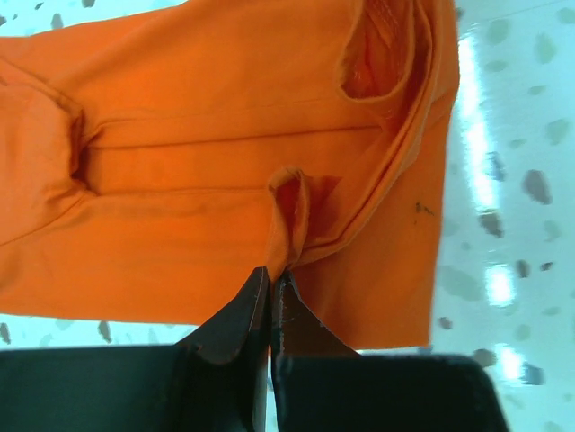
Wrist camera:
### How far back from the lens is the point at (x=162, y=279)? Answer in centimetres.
25.4 centimetres or so.

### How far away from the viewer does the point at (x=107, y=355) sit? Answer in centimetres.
It's 3.4 centimetres away.

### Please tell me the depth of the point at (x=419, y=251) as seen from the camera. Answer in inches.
Around 7.8 inches.

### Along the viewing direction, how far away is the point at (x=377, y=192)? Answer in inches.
About 6.8 inches from the camera.

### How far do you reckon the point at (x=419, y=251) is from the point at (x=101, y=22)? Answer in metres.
approx 0.287 metres

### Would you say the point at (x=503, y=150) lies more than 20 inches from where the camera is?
No.

